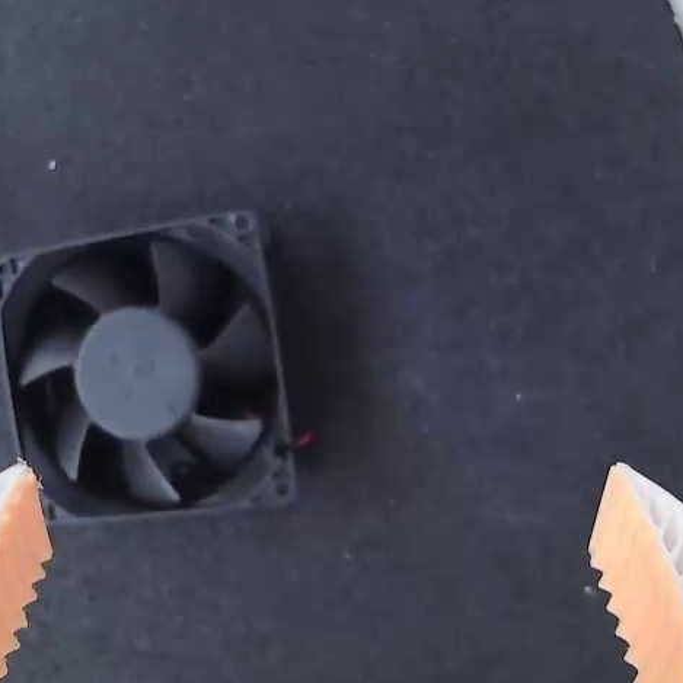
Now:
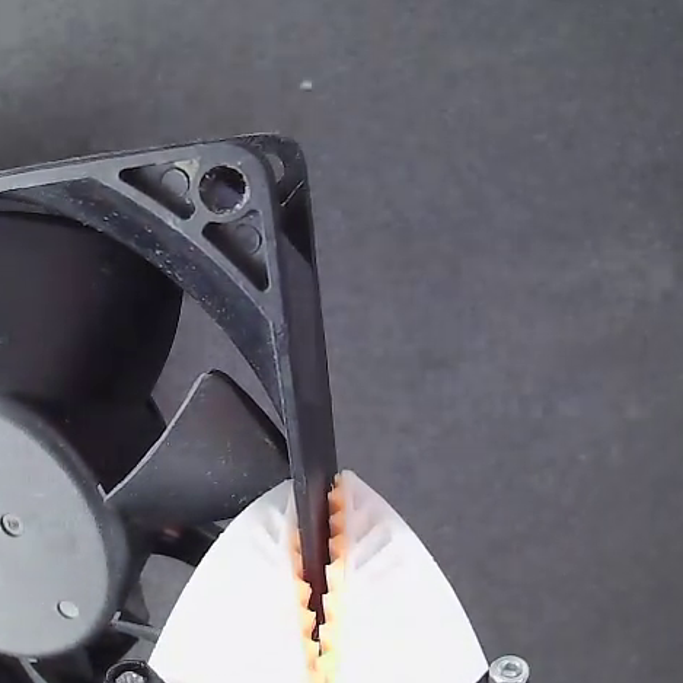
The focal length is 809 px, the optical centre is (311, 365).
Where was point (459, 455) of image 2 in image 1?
[184, 555]
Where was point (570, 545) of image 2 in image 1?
[305, 649]
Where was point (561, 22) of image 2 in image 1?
[317, 88]
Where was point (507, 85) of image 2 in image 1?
[246, 163]
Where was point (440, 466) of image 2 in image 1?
[166, 566]
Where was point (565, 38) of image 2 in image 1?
[319, 106]
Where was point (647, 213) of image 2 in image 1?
[395, 307]
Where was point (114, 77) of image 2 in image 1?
out of view
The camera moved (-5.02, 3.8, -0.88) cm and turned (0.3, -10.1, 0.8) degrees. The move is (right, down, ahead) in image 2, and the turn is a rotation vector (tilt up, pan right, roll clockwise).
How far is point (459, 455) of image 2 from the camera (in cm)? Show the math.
Match in image 1: (184, 555)
Lens distortion: too large to triangulate
Depth ≈ 29.6 cm
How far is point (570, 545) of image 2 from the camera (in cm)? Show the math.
Match in image 1: (305, 649)
Lens distortion: too large to triangulate
Depth ≈ 28.7 cm
